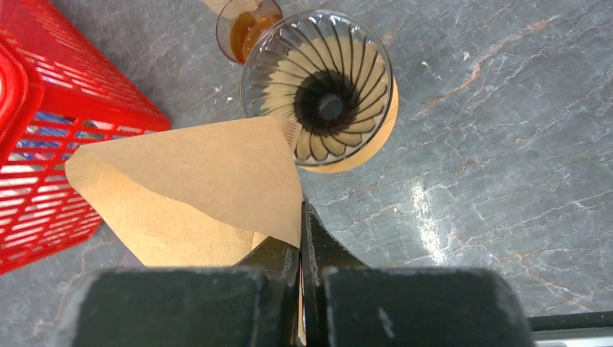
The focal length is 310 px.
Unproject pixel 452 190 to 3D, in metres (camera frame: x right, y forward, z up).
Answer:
(0.181, 0.380, -0.020)

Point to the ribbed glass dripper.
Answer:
[318,87]

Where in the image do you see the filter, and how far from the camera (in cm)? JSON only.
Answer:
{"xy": [188, 189], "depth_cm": 10.6}

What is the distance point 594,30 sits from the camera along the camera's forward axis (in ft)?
1.117

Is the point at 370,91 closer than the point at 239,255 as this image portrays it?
No

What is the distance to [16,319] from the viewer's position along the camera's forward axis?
1.863 feet

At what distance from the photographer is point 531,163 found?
358mm

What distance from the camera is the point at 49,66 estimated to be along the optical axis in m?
0.308

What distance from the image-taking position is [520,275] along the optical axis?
36.4 centimetres

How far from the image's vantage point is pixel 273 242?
9.6 cm

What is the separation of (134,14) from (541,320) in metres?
0.701

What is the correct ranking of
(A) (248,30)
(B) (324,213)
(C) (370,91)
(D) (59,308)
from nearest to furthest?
1. (C) (370,91)
2. (A) (248,30)
3. (B) (324,213)
4. (D) (59,308)

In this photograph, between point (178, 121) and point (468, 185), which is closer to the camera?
point (468, 185)

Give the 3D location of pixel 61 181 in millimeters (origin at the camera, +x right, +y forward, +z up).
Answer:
(-281, 355, -9)

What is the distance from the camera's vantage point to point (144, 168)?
0.344 feet

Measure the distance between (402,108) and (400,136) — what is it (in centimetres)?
3.6

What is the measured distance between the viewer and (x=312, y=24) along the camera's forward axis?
0.223m

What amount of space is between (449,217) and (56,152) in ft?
1.460

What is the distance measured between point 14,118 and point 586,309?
591 mm
